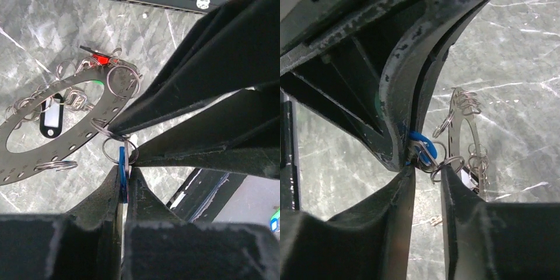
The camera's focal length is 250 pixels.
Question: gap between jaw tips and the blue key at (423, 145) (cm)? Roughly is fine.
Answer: I'd put it at 3 centimetres.

